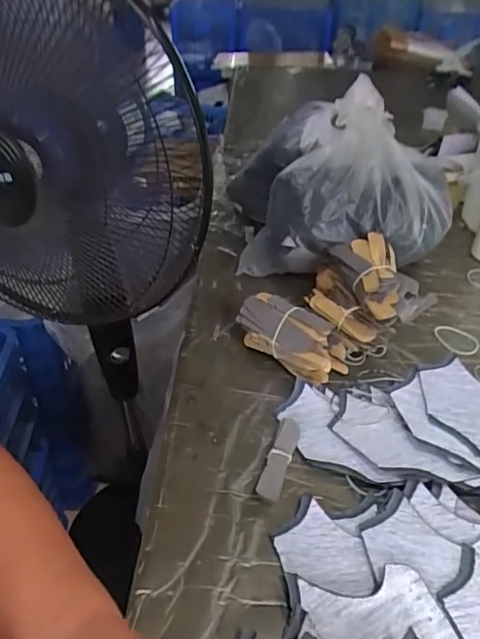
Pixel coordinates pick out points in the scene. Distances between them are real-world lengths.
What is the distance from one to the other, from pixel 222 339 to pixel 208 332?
20 mm

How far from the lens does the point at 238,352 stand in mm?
601

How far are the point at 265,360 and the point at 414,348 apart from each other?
0.185 m

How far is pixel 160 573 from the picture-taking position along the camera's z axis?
38.1 centimetres

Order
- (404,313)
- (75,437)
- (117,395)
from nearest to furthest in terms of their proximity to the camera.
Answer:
(404,313) < (117,395) < (75,437)

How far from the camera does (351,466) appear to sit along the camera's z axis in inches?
18.24

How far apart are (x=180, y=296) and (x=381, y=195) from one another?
13.16 inches

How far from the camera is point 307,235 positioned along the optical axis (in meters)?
0.663

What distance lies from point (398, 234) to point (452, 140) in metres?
0.465

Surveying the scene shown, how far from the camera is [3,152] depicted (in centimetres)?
45.8

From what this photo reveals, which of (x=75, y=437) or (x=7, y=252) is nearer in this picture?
(x=7, y=252)

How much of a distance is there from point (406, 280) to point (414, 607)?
0.340 metres

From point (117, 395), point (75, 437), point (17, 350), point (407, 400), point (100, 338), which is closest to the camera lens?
point (407, 400)

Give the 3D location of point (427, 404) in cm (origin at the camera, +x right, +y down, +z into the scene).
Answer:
(18.5, 8.3, 49.8)

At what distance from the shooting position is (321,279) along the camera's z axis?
26.20 inches

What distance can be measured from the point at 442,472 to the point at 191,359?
0.929ft

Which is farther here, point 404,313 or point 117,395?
point 117,395

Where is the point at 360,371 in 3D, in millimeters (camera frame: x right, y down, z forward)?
(139, 60, 586)

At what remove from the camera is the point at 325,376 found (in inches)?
22.34

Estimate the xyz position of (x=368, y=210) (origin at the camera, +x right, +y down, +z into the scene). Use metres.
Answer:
(0.164, -0.139, 0.644)

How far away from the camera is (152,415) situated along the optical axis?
97.5cm

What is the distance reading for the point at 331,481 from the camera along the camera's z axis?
0.461 metres

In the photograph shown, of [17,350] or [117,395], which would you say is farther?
[17,350]
